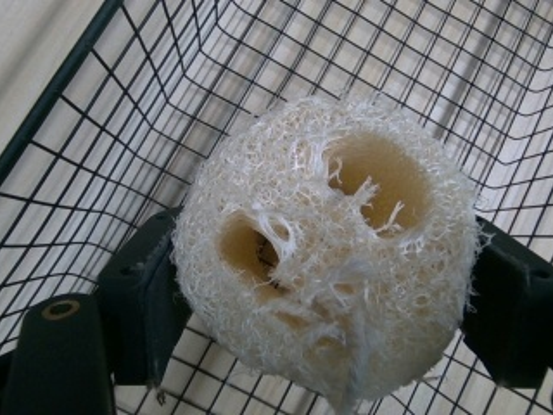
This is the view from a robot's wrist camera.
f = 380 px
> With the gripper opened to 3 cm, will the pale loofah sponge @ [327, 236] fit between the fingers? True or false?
False.
